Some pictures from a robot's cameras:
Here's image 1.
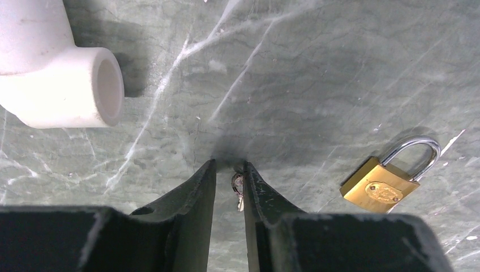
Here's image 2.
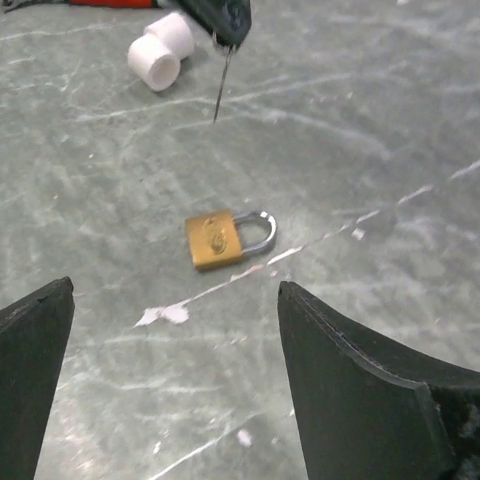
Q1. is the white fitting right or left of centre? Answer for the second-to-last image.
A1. left

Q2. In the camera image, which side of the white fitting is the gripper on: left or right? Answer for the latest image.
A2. right

